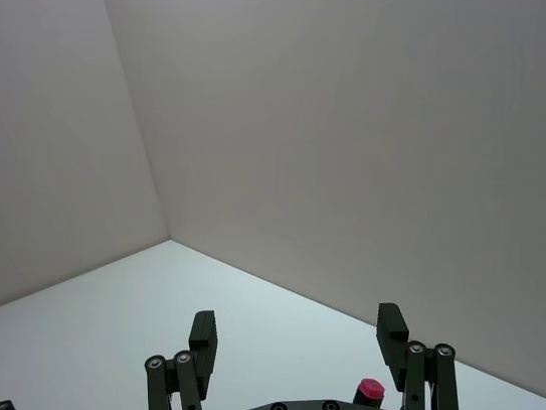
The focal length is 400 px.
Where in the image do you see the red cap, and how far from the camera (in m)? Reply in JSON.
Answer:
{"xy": [370, 390], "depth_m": 0.221}

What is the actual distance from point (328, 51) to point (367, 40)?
2.08 inches

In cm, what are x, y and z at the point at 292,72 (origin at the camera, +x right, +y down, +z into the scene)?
(2.3, -16.0, 47.4)

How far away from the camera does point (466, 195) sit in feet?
1.19

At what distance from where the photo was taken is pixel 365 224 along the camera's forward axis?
1.552 feet

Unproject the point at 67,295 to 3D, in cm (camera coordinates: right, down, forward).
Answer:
(-39.1, 17.3, 76.5)

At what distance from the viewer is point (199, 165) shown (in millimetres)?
736

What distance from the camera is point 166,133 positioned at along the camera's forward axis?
79.0 centimetres

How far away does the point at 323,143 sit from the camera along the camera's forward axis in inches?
18.88

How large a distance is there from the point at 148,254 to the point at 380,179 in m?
0.60

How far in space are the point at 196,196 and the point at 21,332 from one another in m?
0.37

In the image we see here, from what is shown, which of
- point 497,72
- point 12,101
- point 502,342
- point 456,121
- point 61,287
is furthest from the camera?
point 61,287

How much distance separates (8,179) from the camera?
2.408 ft

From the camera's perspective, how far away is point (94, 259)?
0.86m

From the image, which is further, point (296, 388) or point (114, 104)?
point (114, 104)

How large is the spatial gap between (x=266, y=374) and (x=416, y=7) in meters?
0.42

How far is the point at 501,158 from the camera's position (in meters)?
0.33

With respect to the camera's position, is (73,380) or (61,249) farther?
(61,249)
